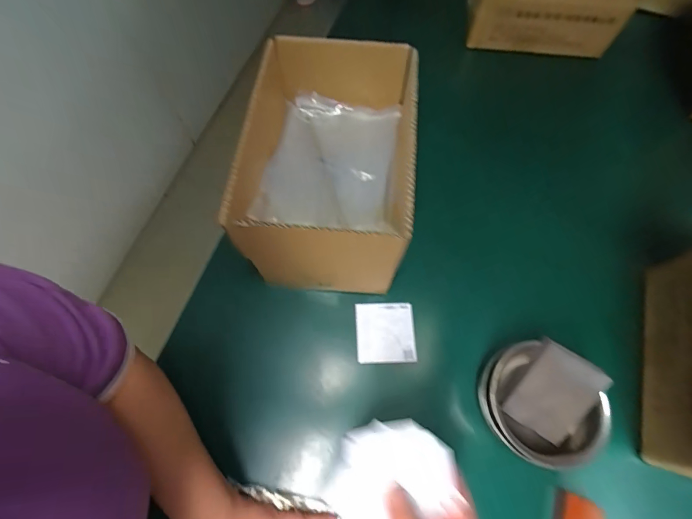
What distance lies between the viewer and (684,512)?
0.398m

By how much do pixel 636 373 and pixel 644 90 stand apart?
0.553m

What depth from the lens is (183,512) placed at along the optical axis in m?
0.315

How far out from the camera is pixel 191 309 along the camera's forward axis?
0.684 meters

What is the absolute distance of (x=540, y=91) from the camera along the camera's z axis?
0.730m

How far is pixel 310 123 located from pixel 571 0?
48.4 centimetres

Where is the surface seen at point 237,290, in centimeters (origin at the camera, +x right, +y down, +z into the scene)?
(-22.1, 6.3, 69.0)

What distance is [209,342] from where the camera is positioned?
2.472 feet

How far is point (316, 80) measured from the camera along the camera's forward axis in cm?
49.1

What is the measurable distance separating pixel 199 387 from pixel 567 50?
1035mm

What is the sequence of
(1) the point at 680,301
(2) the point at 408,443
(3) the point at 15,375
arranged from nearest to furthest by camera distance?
(3) the point at 15,375, (2) the point at 408,443, (1) the point at 680,301

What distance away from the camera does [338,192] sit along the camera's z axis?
1.524ft

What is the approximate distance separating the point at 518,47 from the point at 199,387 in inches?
38.90

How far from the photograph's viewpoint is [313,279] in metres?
0.458

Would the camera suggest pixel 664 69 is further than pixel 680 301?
Yes

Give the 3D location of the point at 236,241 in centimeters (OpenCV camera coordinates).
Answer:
(-11.7, -1.9, 36.3)

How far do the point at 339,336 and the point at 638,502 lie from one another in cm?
55.4

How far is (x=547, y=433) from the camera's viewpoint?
0.384m

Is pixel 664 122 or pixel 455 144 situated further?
pixel 455 144

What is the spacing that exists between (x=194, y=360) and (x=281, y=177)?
0.524m

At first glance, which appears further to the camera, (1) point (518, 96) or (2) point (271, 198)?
(1) point (518, 96)

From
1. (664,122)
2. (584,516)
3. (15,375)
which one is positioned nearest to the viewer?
(15,375)

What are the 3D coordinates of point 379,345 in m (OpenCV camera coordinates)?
(0.045, 0.117, 0.464)
